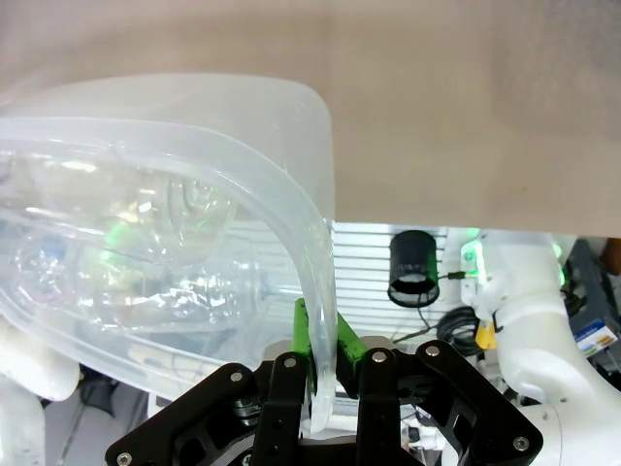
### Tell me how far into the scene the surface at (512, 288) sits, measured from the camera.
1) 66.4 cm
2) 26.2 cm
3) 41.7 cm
3) 41.7 cm

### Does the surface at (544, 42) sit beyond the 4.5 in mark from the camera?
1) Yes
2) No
1) Yes

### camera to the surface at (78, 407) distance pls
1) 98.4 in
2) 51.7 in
1) 98.4 in

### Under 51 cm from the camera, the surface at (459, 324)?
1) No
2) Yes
1) No

